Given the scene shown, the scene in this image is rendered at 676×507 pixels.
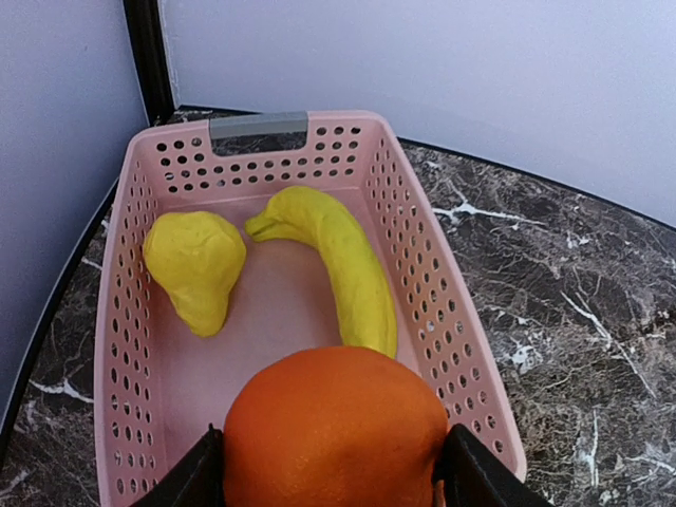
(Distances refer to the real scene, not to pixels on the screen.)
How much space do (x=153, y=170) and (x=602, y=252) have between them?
491 mm

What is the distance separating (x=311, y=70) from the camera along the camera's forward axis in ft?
1.253

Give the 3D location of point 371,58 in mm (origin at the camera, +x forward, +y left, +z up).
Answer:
(359, -47, 217)

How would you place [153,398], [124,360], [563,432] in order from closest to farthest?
[124,360] < [153,398] < [563,432]

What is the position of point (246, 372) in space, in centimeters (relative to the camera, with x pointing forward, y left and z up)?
(24.0, 5.7, -8.2)

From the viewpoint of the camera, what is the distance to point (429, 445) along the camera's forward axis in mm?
83

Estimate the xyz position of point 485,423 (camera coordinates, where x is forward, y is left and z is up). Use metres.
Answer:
(0.176, -0.088, -0.094)

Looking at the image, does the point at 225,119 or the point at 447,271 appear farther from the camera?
the point at 225,119

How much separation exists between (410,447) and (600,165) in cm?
51.5

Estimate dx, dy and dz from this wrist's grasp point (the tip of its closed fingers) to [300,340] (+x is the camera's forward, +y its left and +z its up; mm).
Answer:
(165, 23, -8)

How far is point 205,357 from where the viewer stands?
24.3 centimetres

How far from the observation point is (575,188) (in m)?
0.442

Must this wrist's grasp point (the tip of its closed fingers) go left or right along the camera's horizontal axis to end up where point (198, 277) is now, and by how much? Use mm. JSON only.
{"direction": "left", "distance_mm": 86}

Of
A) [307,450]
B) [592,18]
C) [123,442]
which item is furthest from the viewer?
[592,18]

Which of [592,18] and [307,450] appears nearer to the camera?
[307,450]

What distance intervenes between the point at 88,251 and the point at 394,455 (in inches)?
12.43

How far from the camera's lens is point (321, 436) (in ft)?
0.246

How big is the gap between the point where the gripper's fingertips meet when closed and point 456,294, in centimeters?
13.7

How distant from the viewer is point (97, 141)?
33.1 cm

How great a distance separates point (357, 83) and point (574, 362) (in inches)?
14.70

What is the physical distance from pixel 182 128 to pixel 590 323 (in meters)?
0.418

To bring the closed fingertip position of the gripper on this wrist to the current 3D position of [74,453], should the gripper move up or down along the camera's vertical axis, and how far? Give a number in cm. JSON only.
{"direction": "down", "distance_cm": 8.9}

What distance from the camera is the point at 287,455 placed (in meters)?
0.073

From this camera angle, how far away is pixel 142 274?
9.40 inches

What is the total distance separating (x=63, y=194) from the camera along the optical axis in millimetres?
291

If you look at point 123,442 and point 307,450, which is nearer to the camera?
point 307,450

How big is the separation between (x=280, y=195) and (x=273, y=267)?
61mm
